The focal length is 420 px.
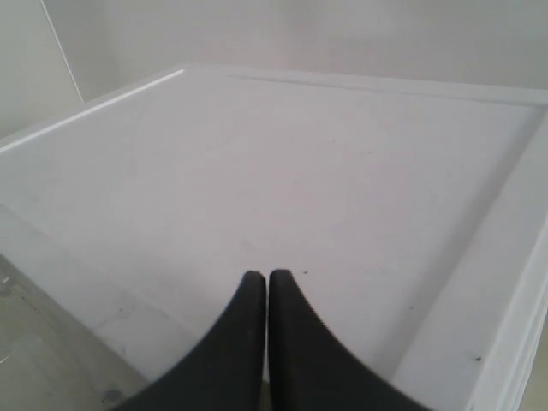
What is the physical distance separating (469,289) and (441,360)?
0.028 metres

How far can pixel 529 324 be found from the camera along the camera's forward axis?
0.116m

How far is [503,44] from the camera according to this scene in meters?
0.407

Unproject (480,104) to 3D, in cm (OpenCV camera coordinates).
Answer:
(12.5, -5.0, 25.7)

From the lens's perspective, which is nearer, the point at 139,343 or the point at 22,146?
the point at 139,343

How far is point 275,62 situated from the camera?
589 mm

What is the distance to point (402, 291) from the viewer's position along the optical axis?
13.6 centimetres

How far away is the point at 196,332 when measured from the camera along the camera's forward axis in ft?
0.430

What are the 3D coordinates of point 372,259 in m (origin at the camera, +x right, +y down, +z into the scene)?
(0.035, 0.026, 0.151)

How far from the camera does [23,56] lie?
0.913 meters

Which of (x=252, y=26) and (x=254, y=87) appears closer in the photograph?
(x=254, y=87)

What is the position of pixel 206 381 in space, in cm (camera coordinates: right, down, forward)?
(-1.0, 3.0, 6.6)

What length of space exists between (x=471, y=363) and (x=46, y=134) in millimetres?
314

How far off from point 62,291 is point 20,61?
0.940m

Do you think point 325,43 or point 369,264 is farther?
point 325,43

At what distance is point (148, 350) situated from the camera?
0.415 feet

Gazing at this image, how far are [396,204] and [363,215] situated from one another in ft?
0.050

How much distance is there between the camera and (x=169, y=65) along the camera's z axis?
2.440 feet

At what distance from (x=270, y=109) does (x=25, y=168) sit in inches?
6.35

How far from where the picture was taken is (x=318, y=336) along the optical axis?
0.082 m

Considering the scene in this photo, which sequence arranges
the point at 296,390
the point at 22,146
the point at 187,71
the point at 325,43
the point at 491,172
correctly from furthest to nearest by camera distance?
1. the point at 325,43
2. the point at 187,71
3. the point at 22,146
4. the point at 491,172
5. the point at 296,390

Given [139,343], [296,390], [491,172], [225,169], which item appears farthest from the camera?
[225,169]

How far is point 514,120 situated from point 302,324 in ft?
0.659
